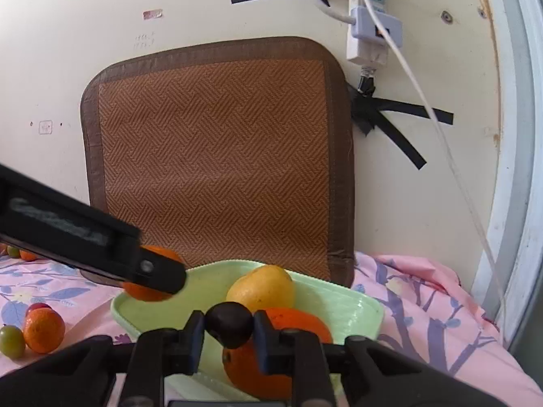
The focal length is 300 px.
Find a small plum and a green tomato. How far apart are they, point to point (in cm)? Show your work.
Small plum: pixel (229, 324), depth ≈ 13.3 cm
Green tomato: pixel (11, 341), depth ≈ 19.2 cm
Offset across the image ≈ 18.1 cm
Depth offset = 19.2 - 13.3 = 5.9 cm
Distance = √(offset across the image² + depth offset²) = √(18.1² + 5.9²) = 19.0 cm
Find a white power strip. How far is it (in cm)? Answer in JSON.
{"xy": [372, 33], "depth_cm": 25.9}
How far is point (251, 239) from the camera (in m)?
0.407
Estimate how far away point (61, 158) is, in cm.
44.5
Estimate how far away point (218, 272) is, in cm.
30.8
